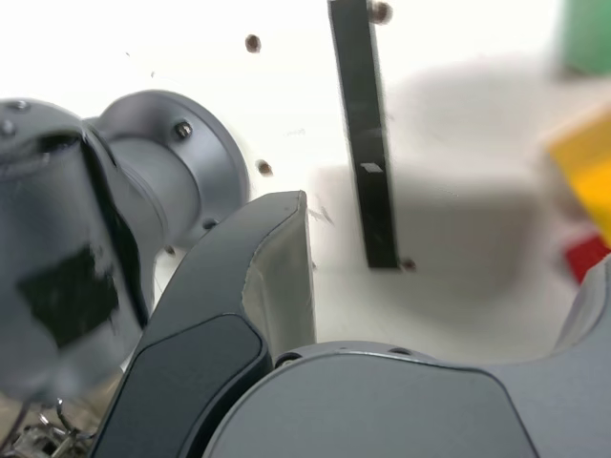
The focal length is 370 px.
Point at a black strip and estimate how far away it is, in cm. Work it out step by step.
Position in the image: (368, 143)
Endpoints: (348, 137), (384, 131)
Apparent size = √((384 - 348)² + (137 - 131)²) = 36 px
Real size ≈ 1.9 cm
Distance = focal length × real size / apparent size = 370 × 1.9 / 36 = 19.5 cm
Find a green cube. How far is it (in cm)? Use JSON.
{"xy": [587, 33], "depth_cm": 14.6}
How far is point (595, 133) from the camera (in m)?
0.153
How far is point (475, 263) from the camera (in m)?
0.212
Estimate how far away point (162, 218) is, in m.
0.190
